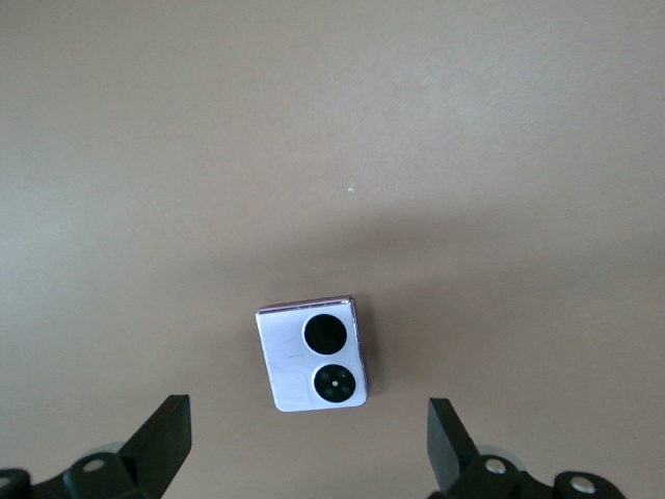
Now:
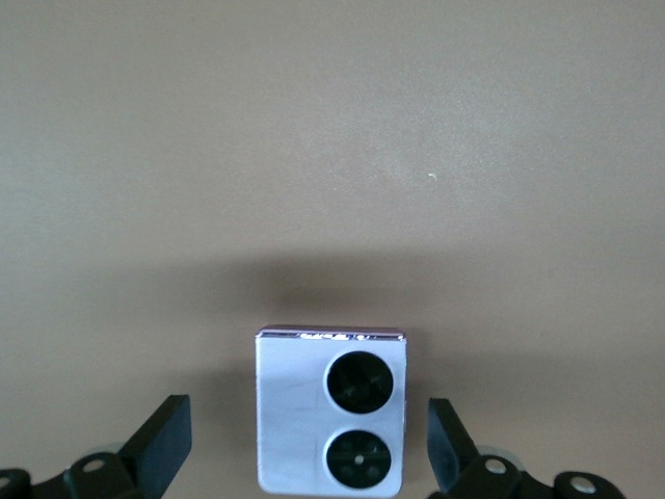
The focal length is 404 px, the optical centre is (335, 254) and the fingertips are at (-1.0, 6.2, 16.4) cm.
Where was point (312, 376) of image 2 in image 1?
[295, 335]
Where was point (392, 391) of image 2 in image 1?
[346, 336]
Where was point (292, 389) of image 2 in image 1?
[284, 344]
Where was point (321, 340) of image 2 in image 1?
[296, 311]
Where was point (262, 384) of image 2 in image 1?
[265, 344]
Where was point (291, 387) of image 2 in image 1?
[283, 343]
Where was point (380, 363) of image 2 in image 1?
[336, 319]
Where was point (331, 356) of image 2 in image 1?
[304, 320]
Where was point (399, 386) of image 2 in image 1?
[351, 333]
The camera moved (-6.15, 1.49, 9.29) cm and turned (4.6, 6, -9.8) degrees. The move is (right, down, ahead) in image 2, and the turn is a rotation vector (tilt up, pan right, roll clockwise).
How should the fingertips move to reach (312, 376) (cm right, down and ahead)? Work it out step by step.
In image 1: (295, 335)
Lens distortion: small
Corrected for the turn = (295, 335) rotated by (-4.6, -6, 9.8) degrees = (234, 359)
Parallax in x = 234 - 312 = -78 px
Pixels from centre = 234 - 335 = -101 px
Depth = (focal length · move right - pixels from centre · move ahead) / parallax = (404 · (-6.15) - (-101) · 9.29) / (-78) = (-2484.6 - (-938.29)) / (-78) = -1546.31 / (-78) = 19.8 cm
Right of the camera = (x - centre x) · depth / focal length = (312 - 335) · 19.8 / 404 = -1.1 cm
Down from the camera = (y - centre y) · depth / focal length = (376 - 254) · 19.8 / 404 = 6.0 cm
Offset = (right, down, depth) - fingertips = (-1.1, 6.0, 19.8) - (-1.0, 6.2, 16.4) = (-0.1, -0.2, 3.4) cm
Would the fingertips close on that exact spot? no
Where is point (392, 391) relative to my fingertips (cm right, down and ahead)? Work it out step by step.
In image 1: (346, 336)
Lens distortion: small
Corrected for the turn = (346, 336) rotated by (-4.6, -6, 9.8) degrees = (286, 368)
Parallax in x = 286 - 392 = -106 px
Pixels from centre = 286 - 335 = -49 px
Depth = (focal length · move right - pixels from centre · move ahead) / parallax = (404 · (-6.15) - (-49) · 9.29) / (-106) = (-2484.6 - (-455.21)) / (-106) = -2029.39 / (-106) = 19.1 cm
Right of the camera = (x - centre x) · depth / focal length = (392 - 335) · 19.1 / 404 = 2.7 cm
Down from the camera = (y - centre y) · depth / focal length = (391 - 254) · 19.1 / 404 = 6.5 cm
Offset = (right, down, depth) - fingertips = (2.7, 6.5, 19.1) - (-1.0, 6.2, 16.4) = (3.7, 0.3, 2.7) cm
Would the fingertips close on that exact spot? no
